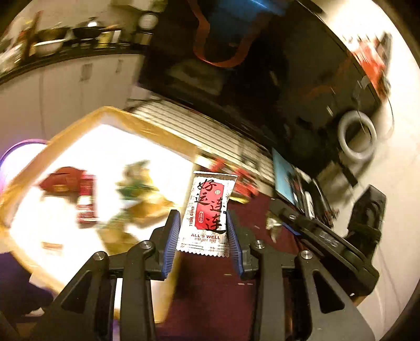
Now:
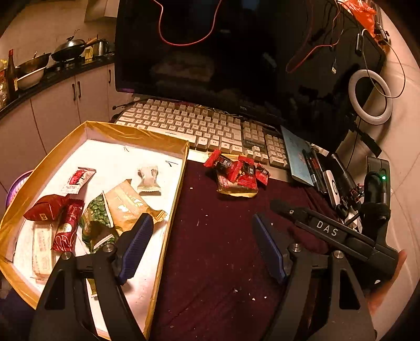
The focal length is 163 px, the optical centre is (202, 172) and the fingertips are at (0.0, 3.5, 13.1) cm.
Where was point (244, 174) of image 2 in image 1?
[240, 183]
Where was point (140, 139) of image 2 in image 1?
[156, 136]
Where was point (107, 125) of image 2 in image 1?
[129, 116]
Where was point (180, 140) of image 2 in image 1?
[191, 144]
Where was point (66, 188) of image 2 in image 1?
[77, 163]
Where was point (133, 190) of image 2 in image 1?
[151, 180]
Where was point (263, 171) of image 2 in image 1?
[253, 183]
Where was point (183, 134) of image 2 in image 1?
[192, 139]
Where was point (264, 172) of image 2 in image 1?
[254, 184]
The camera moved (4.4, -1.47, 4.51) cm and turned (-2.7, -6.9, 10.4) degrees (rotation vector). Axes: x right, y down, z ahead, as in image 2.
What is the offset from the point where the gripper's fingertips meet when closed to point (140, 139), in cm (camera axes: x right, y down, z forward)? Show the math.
Match in image 1: (156, 136)
Lens distortion: small
With the camera's turn undone = (156, 136) rotated by (2.7, 6.9, -10.4) degrees = (170, 136)
Shift in x = 170 − 140 = 30 px
Pixels from centre = 170 − 202 = -32 px
Depth = (focal length × move right − pixels from centre × move ahead) ÷ shift = (163 × 4.4 − (-32) × 4.51) ÷ 30 = (717.2 − (-144.32)) ÷ 30 = 861.52 ÷ 30 = 28.7 cm
Right of the camera ≈ -11.7 cm
Down from the camera ≈ -6.1 cm
Offset = (right, down, depth) − fingertips = (-11.7, -6.1, 28.7) − (0.0, 3.5, 13.1) = (-11.7, -9.6, 15.6) cm
Between the fingers? no
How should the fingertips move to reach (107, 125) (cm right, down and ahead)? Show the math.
Match in image 1: (129, 116)
Lens distortion: too large to triangulate
Depth ≈ 27.1 cm
Right of the camera ≈ -18.6 cm
Down from the camera ≈ -9.2 cm
Offset = (right, down, depth) − fingertips = (-18.6, -9.2, 27.1) − (0.0, 3.5, 13.1) = (-18.6, -12.7, 14.0) cm
Between the fingers? no
